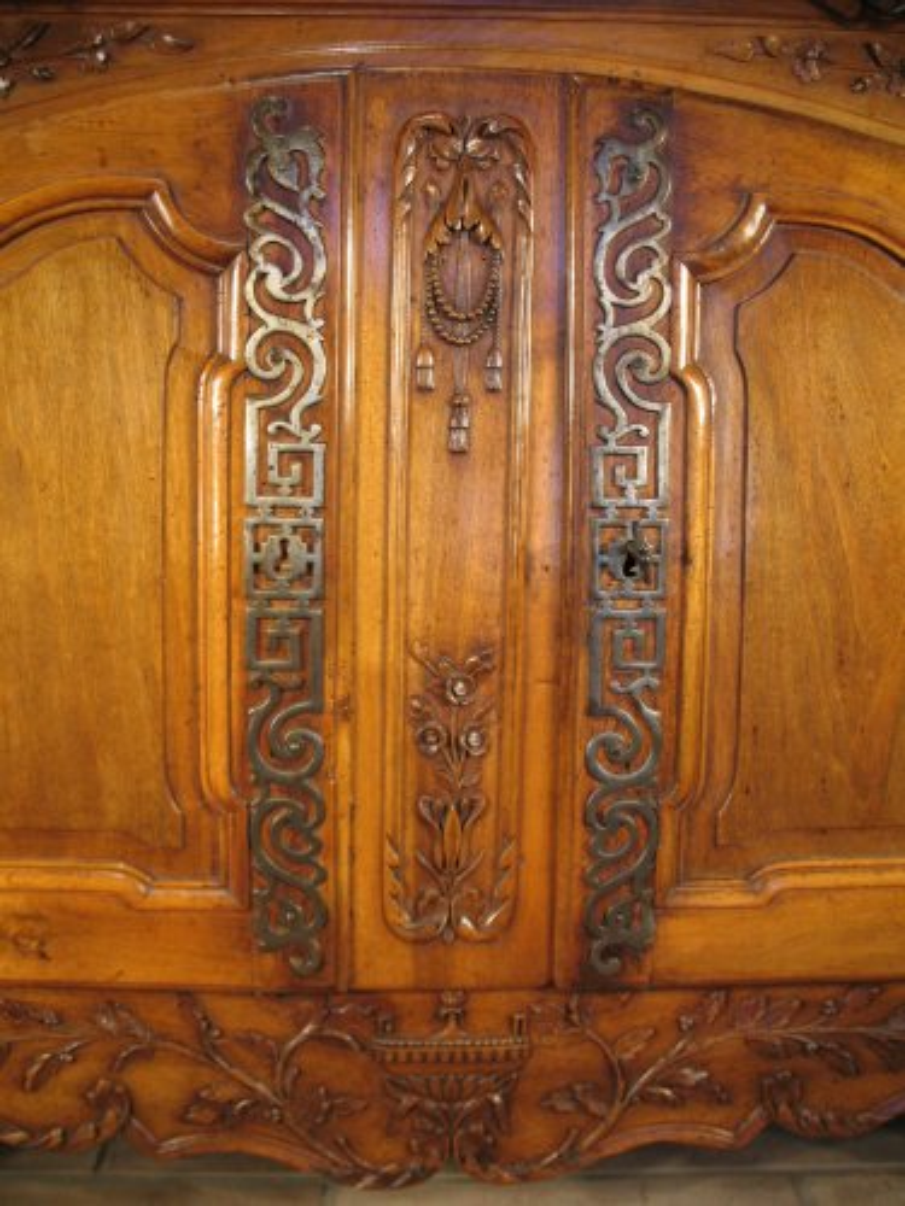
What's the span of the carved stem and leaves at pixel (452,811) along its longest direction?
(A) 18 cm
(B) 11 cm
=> A
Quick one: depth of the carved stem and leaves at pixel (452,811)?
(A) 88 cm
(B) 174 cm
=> A
